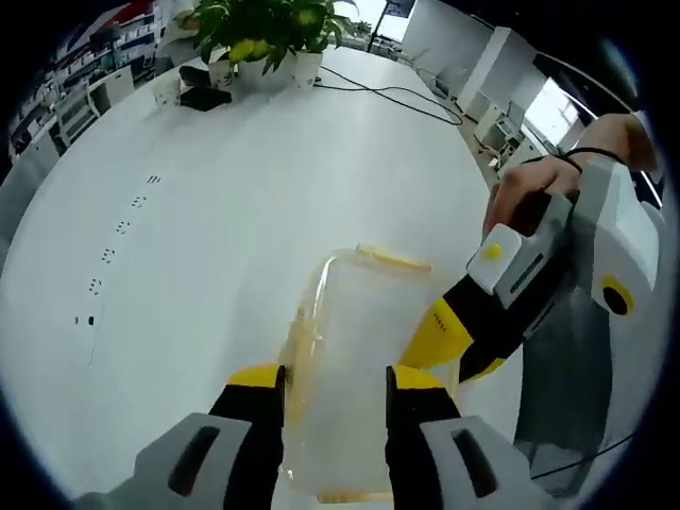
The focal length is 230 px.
Let me know the depth of the surface at <498, 126>. Measure in m. A rough figure will do. Return JSON. Answer: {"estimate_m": 2.04}
Which is nearer in depth, the surface at <448, 166> or the white table at <213, 213>? Return JSON. Answer: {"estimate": "white table at <213, 213>"}
Is the surface at <282, 244> or the surface at <430, 248> the nearer one? Return JSON. Answer: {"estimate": "surface at <282, 244>"}
From the camera's point of view, is the surface at <224, 360> or the surface at <506, 160> farther away? Return JSON. Answer: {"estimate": "surface at <506, 160>"}
What's the camera's distance to the surface at <197, 281> (m)? A rough figure will do. Return JSON. Answer: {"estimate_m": 0.19}
I'm wondering how far the white table at <213, 213> is from the surface at <282, 244>. Measure in m. A rough figure will do. Return JSON. Answer: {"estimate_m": 0.09}
